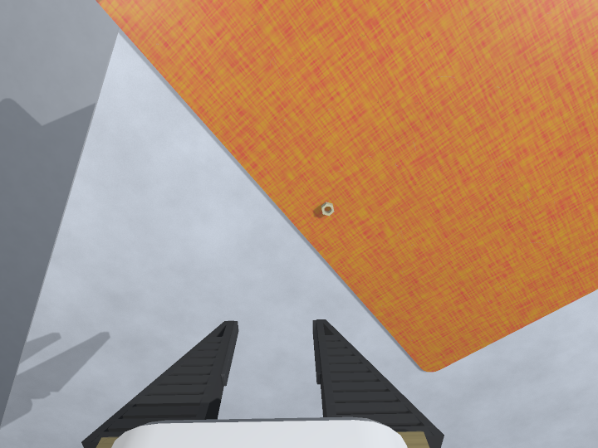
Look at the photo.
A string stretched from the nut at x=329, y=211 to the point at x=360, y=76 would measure 10 centimeters.
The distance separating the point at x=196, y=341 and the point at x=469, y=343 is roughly 29 centimeters.
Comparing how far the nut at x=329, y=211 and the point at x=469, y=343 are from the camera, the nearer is the nut at x=329, y=211.
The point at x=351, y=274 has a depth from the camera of 29 centimeters.
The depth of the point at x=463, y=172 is 25 centimeters.
